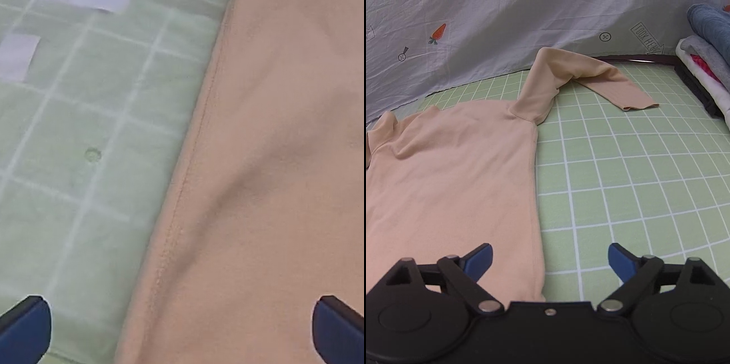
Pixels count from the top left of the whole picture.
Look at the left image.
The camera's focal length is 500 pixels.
Operator: Report the point-to-point distance between the point at (x=75, y=169) and the point at (x=309, y=278). [inches]
Robot: 4.5 inches
Operator: How far is the point at (x=309, y=278) from where the picture was taken? [inches]
Robot: 8.3 inches
Operator: From the point at (x=30, y=234), how far is the point at (x=173, y=178)? [inches]
Robot: 2.6 inches
Operator: Depth estimate for the point at (x=75, y=169), please. [inches]
Robot: 8.6 inches
Operator: Compute the depth of the point at (x=313, y=200) in camera coordinates. [inches]
Robot: 9.0 inches
Operator: How far does the camera sit from the point at (x=269, y=130)? [inches]
Robot: 9.6 inches
